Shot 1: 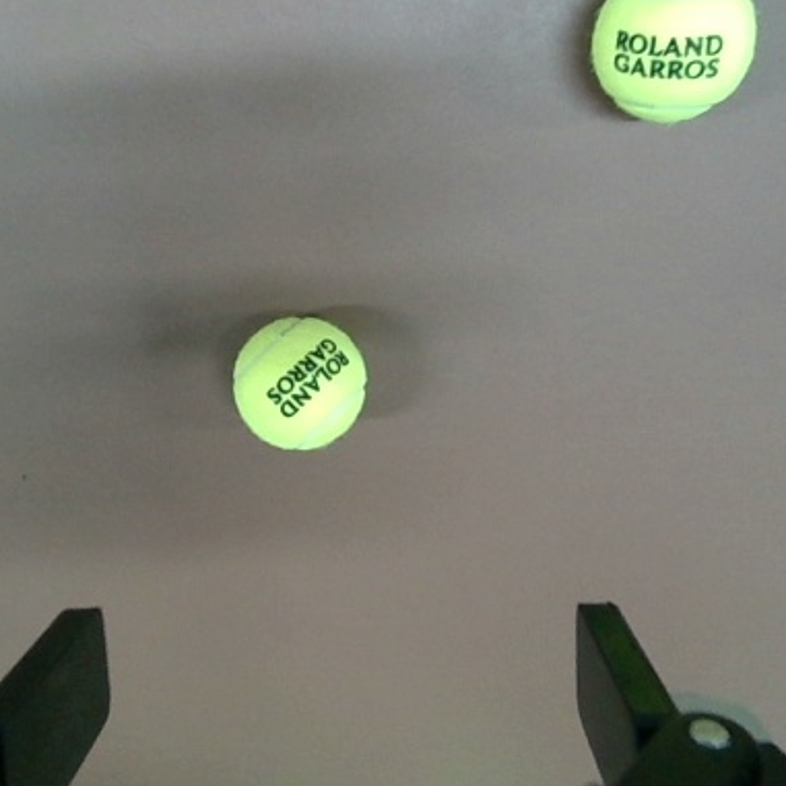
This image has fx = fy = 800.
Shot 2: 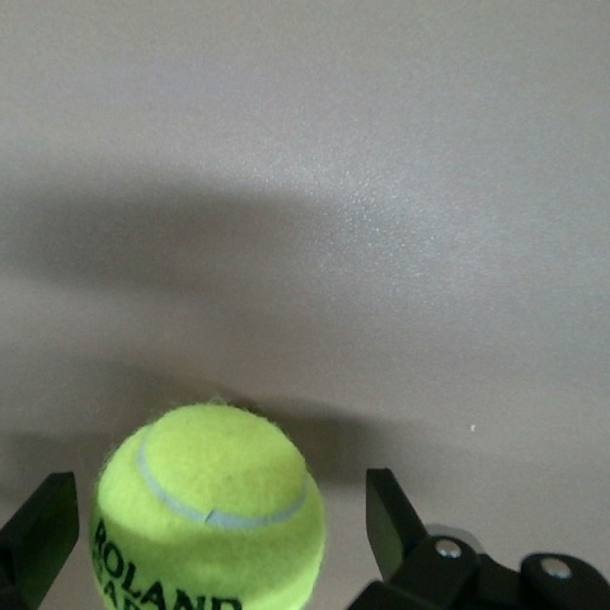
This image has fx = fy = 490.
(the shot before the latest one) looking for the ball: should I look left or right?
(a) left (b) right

(b) right

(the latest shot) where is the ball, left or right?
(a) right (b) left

(b) left

